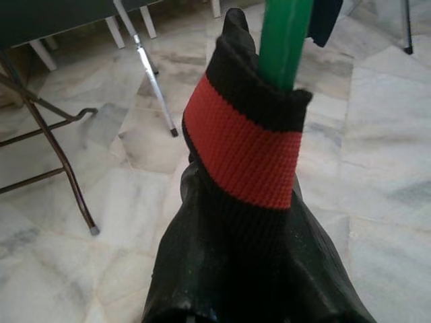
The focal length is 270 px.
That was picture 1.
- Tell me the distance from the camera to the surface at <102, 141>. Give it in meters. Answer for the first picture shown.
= 1.056
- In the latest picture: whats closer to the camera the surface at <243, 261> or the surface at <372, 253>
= surface at <243, 261>
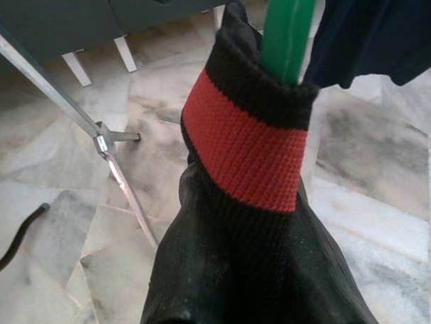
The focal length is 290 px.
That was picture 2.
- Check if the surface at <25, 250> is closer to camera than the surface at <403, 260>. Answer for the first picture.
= no
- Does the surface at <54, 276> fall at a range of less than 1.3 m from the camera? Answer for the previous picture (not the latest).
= yes
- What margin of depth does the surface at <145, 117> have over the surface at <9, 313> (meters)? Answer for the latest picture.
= 0.294
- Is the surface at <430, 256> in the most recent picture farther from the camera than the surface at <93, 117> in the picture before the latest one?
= no
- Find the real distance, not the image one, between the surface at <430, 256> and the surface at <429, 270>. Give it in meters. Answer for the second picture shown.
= 0.035
